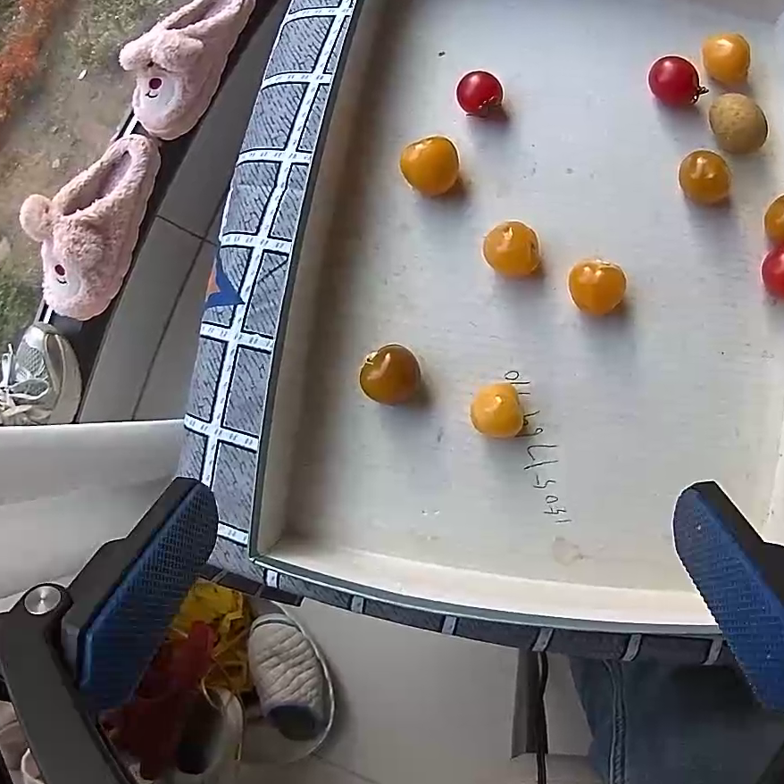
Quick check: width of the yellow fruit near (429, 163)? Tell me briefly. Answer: Around 2.4 cm, I'd say.
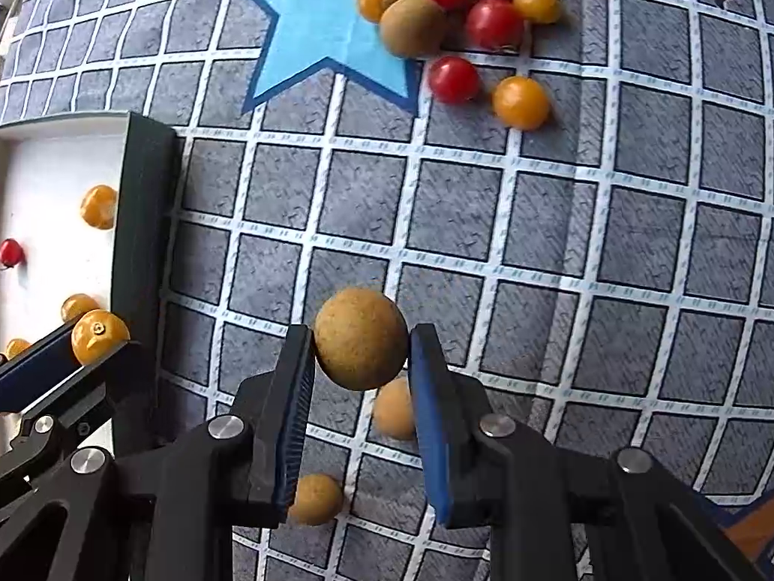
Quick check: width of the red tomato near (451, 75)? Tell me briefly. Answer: Around 2.1 cm, I'd say.
